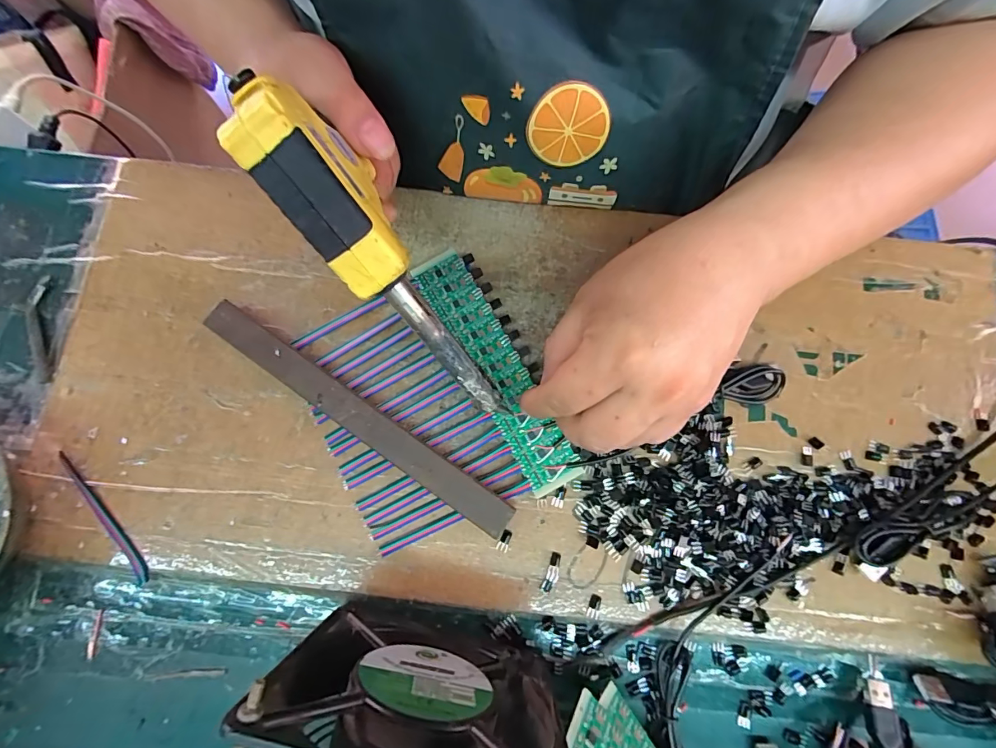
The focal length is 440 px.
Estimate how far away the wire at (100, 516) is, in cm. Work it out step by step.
Opposite edges: (62, 451), (147, 582)
True span: about 9.2 cm
Span in the image = sqrt((147 - 62)^2 + (582 - 451)^2) = 156 px
Depth = focal length * true span / span in the image = 440 * 9.2 / 156 = 25.9 cm
